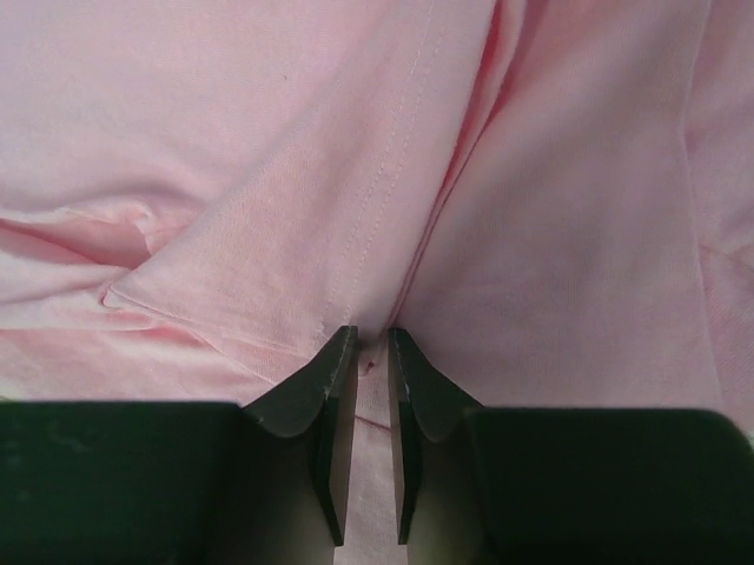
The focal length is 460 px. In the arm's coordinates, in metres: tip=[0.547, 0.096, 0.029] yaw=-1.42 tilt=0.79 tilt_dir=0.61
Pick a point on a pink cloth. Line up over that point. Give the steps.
Pink cloth: at (509, 179)
Where the gripper would land: (376, 333)
Offset right in the image ≈ 0.040 m
Offset up in the image ≈ 0.051 m
Image right, in the arm's axes = (cos(yaw), sin(yaw)) = (cos(-1.42), sin(-1.42)) = (0.150, -0.989)
Image up, in the arm's axes = (-sin(yaw), cos(yaw)) = (0.989, 0.150)
Move = offset right × image right + offset up × image up = 0.040 × (0.150, -0.989) + 0.051 × (0.989, 0.150) = (0.056, -0.032) m
Target = tip + move = (0.547, 0.096) + (0.056, -0.032) = (0.603, 0.064) m
Length of the move = √(0.056² + (-0.032)²) = 0.064 m
Lined up to begin with (within 0.02 m)? 0.064 ≥ 0.02, so no
